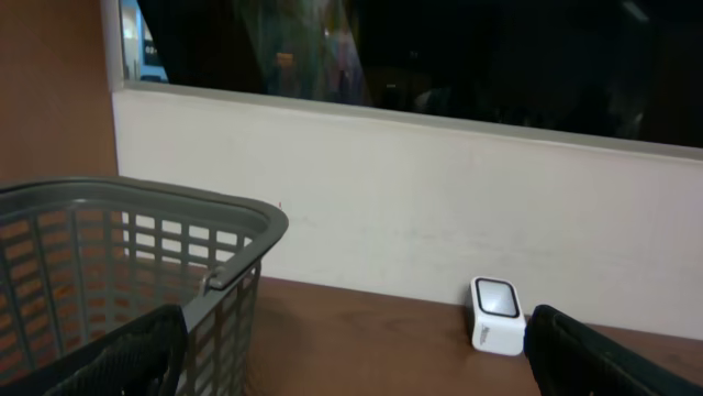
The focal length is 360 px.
Question: What's the depth of the surface at (x=391, y=194) in this frame? No need to be exact.
Answer: approx. 0.68 m

Question: What depth does the camera see the surface at (x=199, y=85) at? No need to be exact.
Answer: approx. 0.70 m

Question: Is the surface at (x=130, y=162) more remote from the camera than the surface at (x=132, y=182)? Answer yes or no.
Answer: yes

Question: What's the z-distance of the surface at (x=249, y=83) from the camera? No need to be exact.
Answer: approx. 0.70 m

Question: Any idea how far the surface at (x=391, y=194) is from the surface at (x=275, y=360)? No need to be exact.
Answer: approx. 0.35 m

Question: Find the real distance, not the image one, between the surface at (x=199, y=85) and the surface at (x=132, y=182). No need to be exact.
Answer: approx. 0.36 m

Question: What's the distance from my viewpoint to the surface at (x=430, y=163)? No need to be exact.
Answer: approx. 0.66 m

